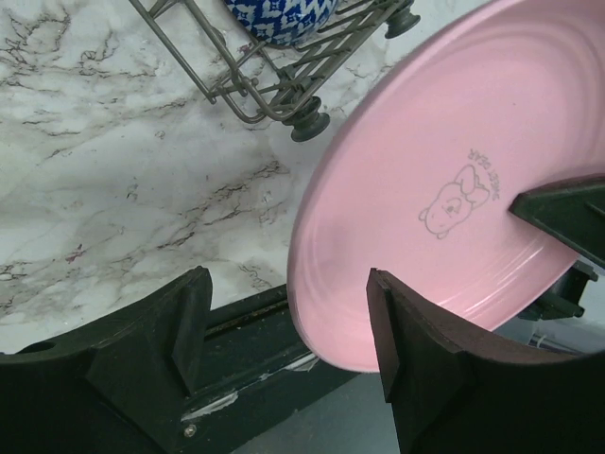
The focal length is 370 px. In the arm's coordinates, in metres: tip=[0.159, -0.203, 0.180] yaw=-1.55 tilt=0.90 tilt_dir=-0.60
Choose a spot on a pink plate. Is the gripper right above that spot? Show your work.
Pink plate: pixel (490, 113)
Where the gripper would land: (288, 278)
Error right in the picture ~ 0.088 m
Error up in the picture ~ 0.068 m
Picture right, in the arm's axes = (cos(yaw), sin(yaw)) = (cos(-1.55), sin(-1.55)) = (0.021, -1.000)
Picture up, in the arm's axes = (-sin(yaw), cos(yaw)) = (1.000, 0.021)
Move = error right * picture right + error up * picture up = 0.088 * (0.021, -1.000) + 0.068 * (1.000, 0.021) = (0.070, -0.087) m
Goal = tip + move = (0.159, -0.203) + (0.070, -0.087) = (0.229, -0.290) m
Distance to move = sqrt(0.070**2 + (-0.087)**2) = 0.112 m
Lined up (within 0.02 m)? 0.112 >= 0.02, so no
